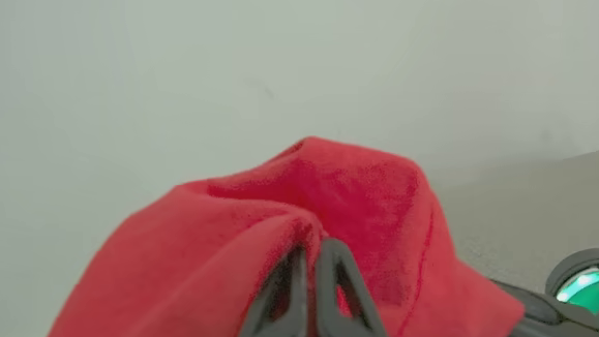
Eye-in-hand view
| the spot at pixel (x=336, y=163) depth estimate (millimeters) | 121 |
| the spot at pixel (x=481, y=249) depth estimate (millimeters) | 603 |
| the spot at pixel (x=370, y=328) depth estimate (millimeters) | 79 |
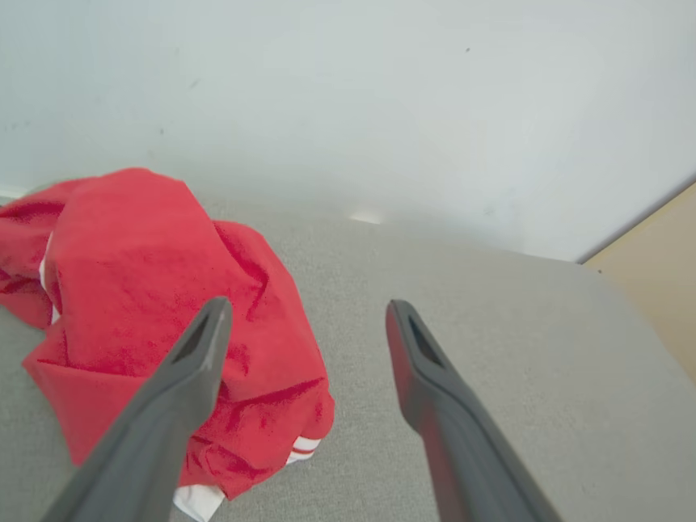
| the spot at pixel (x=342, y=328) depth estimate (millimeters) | 383 |
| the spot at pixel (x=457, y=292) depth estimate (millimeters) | 502 |
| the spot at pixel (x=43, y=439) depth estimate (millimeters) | 242 |
